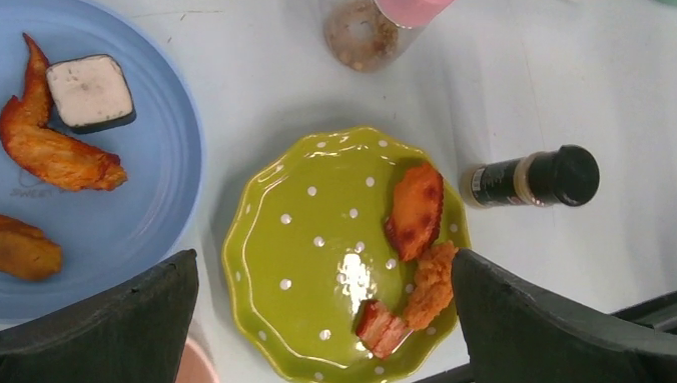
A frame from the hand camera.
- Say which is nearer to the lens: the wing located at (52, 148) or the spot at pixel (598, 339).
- the spot at pixel (598, 339)
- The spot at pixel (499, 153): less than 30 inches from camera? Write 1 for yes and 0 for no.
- 1
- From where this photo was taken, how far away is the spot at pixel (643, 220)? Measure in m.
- ~0.455 metres
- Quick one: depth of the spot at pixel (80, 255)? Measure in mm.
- ~268 millimetres
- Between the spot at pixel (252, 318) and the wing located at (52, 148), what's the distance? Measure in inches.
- ~6.5 inches
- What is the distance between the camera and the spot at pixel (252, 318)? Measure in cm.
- ~29.4 centimetres
